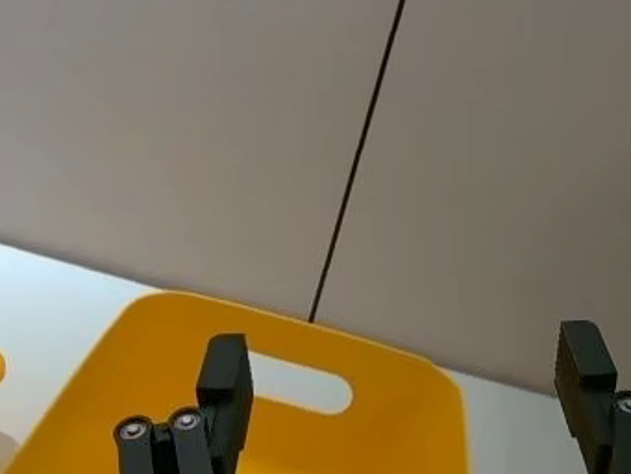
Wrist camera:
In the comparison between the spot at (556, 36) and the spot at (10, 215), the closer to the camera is the spot at (556, 36).
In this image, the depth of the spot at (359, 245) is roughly 0.607 m.
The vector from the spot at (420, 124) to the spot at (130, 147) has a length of 0.233 m.
